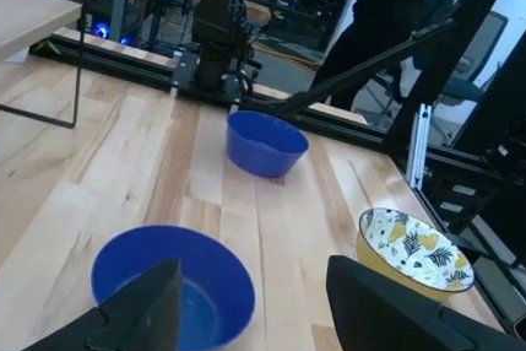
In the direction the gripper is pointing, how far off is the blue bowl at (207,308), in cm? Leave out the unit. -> 18.8
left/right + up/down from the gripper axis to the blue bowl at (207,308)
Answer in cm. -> left: 2.3 / down: 13.8
